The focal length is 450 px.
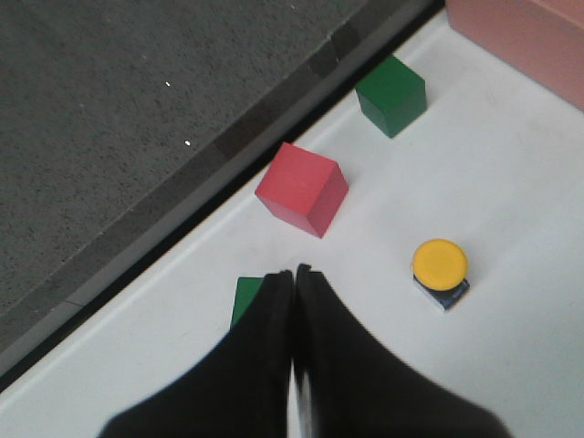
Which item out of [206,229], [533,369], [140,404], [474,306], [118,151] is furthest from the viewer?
[206,229]

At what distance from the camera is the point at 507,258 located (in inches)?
15.35

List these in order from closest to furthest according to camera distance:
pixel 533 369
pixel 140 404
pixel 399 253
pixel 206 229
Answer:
1. pixel 140 404
2. pixel 533 369
3. pixel 399 253
4. pixel 206 229

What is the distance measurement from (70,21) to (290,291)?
0.589 metres

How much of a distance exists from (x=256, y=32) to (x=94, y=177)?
21.9 cm

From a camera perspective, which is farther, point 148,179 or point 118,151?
point 118,151

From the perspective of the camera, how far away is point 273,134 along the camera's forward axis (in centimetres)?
47.7

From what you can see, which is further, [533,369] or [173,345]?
[173,345]

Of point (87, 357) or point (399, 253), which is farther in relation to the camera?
point (87, 357)

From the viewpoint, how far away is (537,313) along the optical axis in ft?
1.202

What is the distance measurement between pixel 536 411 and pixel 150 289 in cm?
37.5

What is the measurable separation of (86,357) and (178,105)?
0.928 ft

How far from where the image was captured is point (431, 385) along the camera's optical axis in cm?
6.8

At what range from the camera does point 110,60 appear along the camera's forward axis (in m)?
0.514

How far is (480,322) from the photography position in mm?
377

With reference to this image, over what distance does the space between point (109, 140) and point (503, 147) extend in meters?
0.390

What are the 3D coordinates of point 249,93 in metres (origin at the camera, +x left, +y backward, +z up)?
(0.041, -0.428, 0.101)

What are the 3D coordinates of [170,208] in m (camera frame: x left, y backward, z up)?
(0.122, -0.447, -0.010)

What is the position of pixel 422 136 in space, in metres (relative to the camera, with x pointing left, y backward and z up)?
(-0.133, -0.462, 0.064)

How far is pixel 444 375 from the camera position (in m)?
0.370

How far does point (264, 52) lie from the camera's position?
0.444 meters

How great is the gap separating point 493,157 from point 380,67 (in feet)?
0.460

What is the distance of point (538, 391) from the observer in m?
0.345
